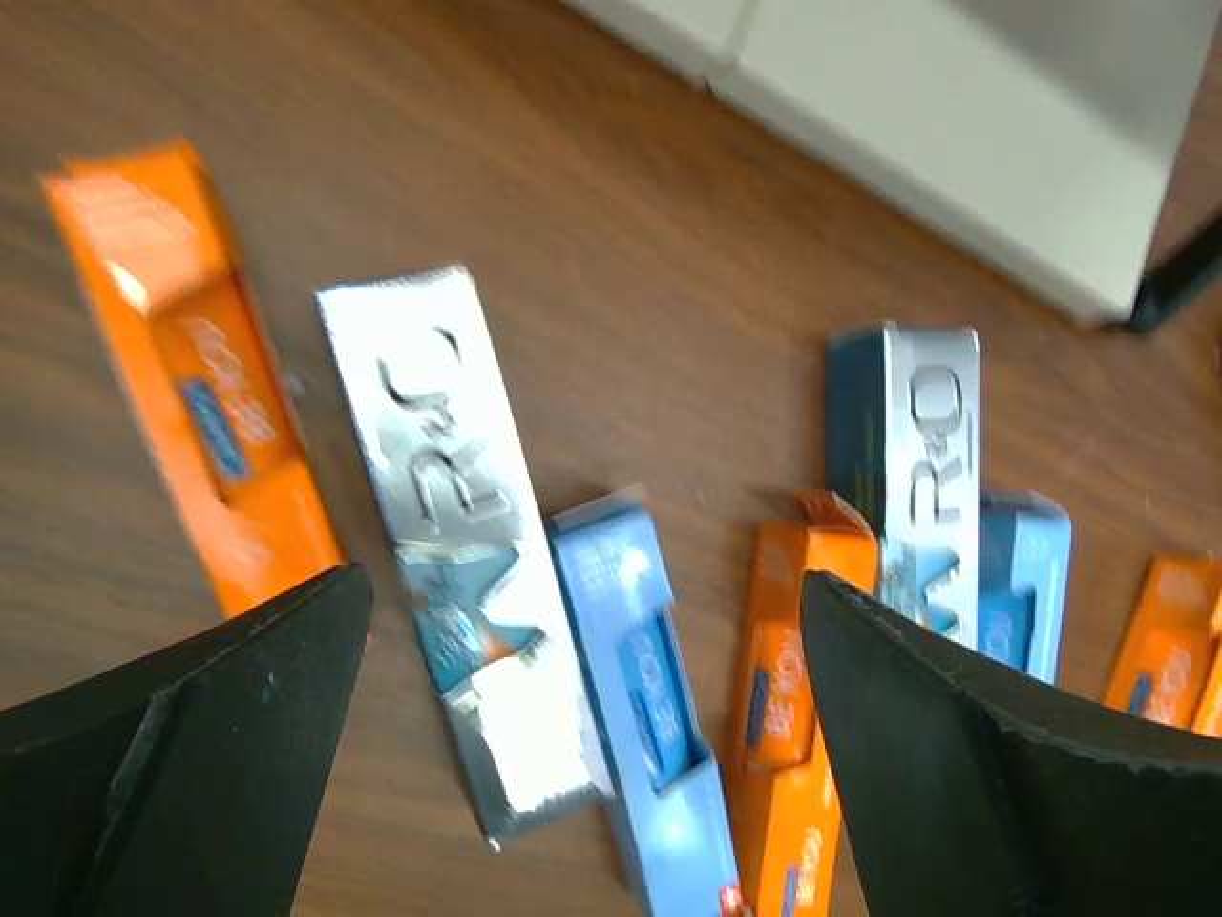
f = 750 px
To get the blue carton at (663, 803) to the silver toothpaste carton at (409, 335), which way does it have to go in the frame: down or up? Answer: up
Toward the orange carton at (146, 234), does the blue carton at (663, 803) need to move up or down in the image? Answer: up
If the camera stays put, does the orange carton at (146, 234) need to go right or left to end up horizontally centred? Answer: right
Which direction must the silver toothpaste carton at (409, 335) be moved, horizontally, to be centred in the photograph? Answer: right
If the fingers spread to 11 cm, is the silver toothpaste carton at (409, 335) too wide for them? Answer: no
